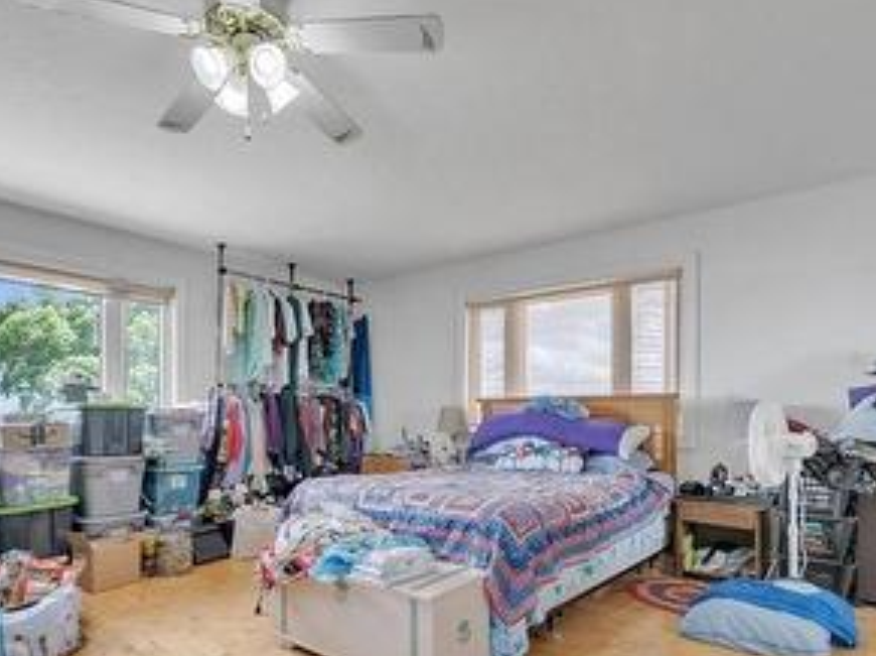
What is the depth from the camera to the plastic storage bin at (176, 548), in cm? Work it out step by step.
Opposite edges: (174, 522), (173, 575)
Physical span across the view ≈ 36.4 cm
Span in pixels = √((174 − 173)² + (575 − 522)²) = 53 px
Focal length ≈ 570 px
Distance from the camera = focal length × physical span ÷ span in pixels = 570 × 36.4 ÷ 53 = 391.5 cm
